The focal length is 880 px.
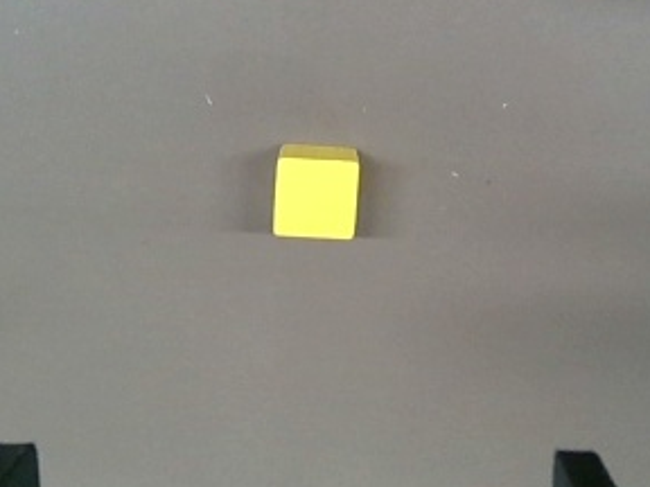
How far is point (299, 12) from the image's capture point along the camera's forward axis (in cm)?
54.8

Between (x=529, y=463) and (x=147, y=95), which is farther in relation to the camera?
(x=529, y=463)

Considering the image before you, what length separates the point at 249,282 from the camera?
603 millimetres

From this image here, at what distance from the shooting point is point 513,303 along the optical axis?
0.601 m

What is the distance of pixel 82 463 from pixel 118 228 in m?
0.178

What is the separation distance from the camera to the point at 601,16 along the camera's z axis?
54.2cm

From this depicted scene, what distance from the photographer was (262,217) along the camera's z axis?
58.9cm

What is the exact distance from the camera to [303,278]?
0.601 metres

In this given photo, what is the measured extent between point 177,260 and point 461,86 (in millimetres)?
223

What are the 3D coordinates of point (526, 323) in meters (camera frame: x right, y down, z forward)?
(0.139, 0.054, 0.605)

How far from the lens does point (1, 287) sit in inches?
24.04

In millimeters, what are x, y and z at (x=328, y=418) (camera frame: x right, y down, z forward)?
(3, 122, 631)

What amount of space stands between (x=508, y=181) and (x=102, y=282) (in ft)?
0.929

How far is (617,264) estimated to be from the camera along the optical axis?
1.938 ft

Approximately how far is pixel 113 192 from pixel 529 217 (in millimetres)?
278

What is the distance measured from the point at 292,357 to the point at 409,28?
240 millimetres

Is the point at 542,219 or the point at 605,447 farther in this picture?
the point at 605,447

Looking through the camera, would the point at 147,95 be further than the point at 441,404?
No

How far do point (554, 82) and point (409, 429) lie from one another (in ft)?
0.862

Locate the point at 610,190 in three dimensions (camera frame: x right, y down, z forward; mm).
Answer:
(191, -36, 575)

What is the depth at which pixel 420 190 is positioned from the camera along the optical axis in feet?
1.903
